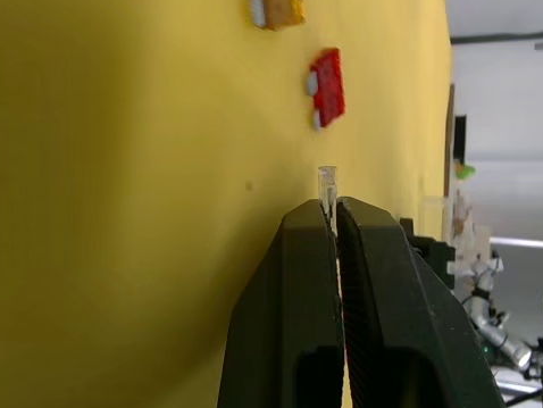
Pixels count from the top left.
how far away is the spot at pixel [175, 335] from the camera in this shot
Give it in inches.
Depth: 2.7 inches.
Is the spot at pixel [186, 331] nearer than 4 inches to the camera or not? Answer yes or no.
yes
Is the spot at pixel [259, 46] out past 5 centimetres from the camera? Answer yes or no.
yes
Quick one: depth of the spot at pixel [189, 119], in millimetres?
Approximately 70 millimetres.
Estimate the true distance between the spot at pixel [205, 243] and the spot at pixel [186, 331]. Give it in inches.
Looks like 0.6 inches.
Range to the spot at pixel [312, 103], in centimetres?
It's 12.0 centimetres away.
